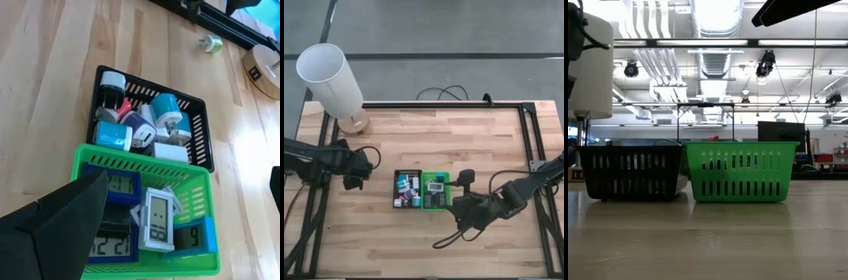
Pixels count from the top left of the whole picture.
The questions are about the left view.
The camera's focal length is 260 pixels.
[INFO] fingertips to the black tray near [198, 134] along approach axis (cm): 22.9
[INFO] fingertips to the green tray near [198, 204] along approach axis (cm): 15.0
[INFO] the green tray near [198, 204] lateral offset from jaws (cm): 1.9 to the right
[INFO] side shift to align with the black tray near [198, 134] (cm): 2.5 to the right
